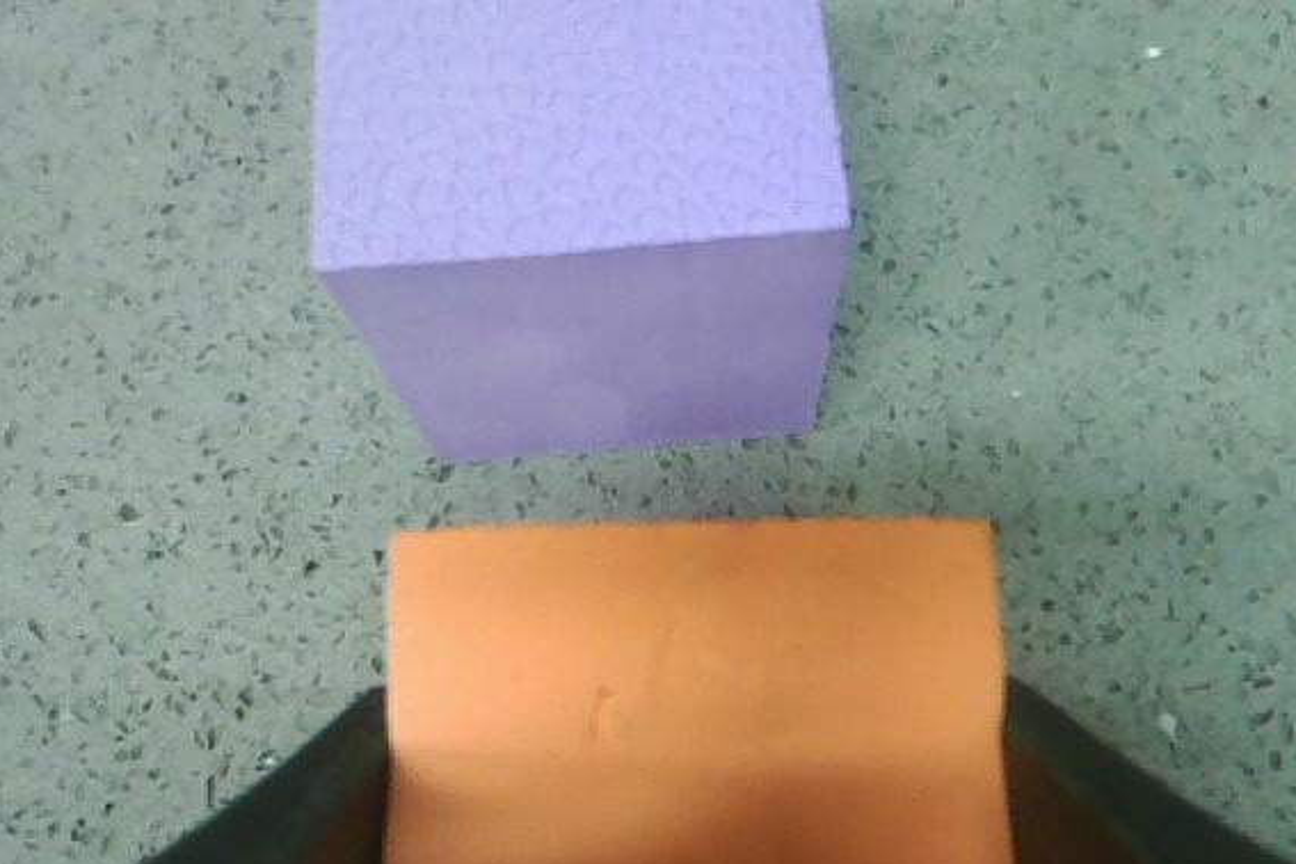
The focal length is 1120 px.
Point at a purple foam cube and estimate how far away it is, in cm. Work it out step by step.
Pixel: (584, 218)
Edges: (314, 229), (849, 229)
Size in the image = 849 - 314 = 535 px
Physical size ~ 5.9 cm
Depth = focal length * physical size / size in the image = 1120 * 5.9 / 535 = 12.4 cm
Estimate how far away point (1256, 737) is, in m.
0.16
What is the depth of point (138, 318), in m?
0.19
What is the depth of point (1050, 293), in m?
0.19
